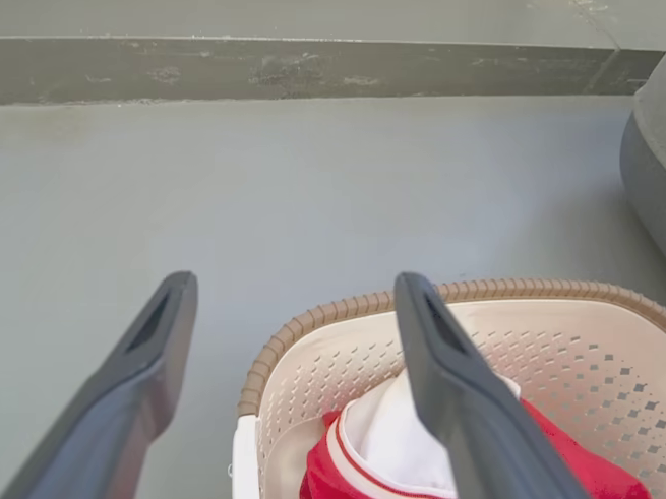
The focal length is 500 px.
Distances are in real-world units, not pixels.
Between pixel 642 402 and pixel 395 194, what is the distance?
0.926 feet

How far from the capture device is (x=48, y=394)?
0.339m

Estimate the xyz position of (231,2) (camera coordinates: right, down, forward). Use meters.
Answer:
(-0.111, -0.270, 0.537)

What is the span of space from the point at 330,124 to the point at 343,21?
4.42 inches

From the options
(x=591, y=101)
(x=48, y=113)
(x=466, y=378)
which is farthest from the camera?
(x=591, y=101)

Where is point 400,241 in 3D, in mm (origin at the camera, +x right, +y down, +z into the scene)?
(64, -8, 495)

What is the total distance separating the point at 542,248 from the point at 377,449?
328 millimetres

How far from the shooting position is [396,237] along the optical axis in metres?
0.497

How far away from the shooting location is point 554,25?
2.164 feet

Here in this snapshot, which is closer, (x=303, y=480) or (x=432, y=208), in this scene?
(x=303, y=480)

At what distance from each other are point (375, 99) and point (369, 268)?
245 millimetres

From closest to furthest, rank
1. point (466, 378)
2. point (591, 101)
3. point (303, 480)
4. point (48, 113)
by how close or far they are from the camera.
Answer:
point (466, 378) < point (303, 480) < point (48, 113) < point (591, 101)

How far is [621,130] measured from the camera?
2.238 ft

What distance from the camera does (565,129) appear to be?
2.166ft

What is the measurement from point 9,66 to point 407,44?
1.351ft

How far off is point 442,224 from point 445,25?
0.822 feet

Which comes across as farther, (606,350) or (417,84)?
(417,84)

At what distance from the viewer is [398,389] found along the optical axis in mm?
315

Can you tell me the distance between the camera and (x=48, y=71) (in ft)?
1.527

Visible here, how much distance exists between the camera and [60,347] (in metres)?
0.360

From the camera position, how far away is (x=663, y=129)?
478 millimetres

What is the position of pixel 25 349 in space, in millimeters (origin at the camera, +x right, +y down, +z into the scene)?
(-234, 76, 353)

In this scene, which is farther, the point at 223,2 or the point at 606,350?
the point at 223,2
